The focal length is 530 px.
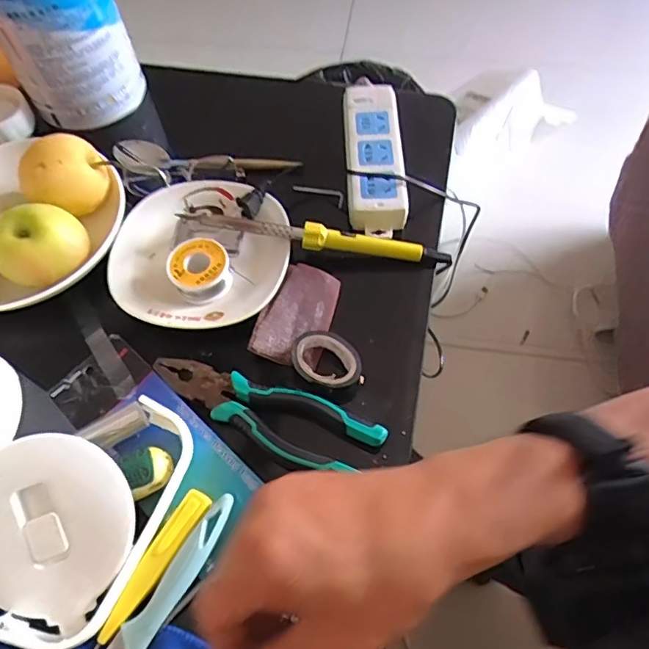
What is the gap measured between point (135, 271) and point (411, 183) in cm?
27.0

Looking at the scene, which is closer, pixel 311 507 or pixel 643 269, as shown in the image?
pixel 311 507

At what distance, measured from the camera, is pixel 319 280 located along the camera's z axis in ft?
1.553

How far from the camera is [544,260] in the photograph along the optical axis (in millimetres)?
992

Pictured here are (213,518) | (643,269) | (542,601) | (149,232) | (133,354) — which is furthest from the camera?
(643,269)

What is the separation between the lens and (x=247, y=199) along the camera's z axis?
49.7cm

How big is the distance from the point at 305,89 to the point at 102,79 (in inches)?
8.30

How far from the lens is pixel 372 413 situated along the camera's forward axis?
1.416 ft

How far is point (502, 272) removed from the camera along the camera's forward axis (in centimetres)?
97.9

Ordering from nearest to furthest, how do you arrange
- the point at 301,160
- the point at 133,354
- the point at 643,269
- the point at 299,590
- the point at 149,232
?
the point at 299,590
the point at 133,354
the point at 149,232
the point at 301,160
the point at 643,269

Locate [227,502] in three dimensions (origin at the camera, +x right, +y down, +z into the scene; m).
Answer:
(-0.070, 0.128, 0.382)

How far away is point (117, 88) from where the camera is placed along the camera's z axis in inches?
22.30

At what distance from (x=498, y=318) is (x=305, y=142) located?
54.0 centimetres

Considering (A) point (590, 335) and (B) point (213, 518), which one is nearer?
(B) point (213, 518)

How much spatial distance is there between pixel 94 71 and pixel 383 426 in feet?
1.472

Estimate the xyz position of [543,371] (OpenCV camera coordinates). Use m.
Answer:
(0.368, 0.079, 0.888)

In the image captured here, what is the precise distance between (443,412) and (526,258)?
332mm

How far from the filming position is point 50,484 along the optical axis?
0.357m

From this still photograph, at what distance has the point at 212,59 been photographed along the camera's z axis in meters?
1.599

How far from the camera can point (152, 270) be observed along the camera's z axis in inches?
19.15

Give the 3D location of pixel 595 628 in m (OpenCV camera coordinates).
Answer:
(0.119, 0.134, 0.234)

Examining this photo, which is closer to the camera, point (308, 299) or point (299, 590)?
point (299, 590)

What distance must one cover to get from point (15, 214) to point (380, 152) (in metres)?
0.332
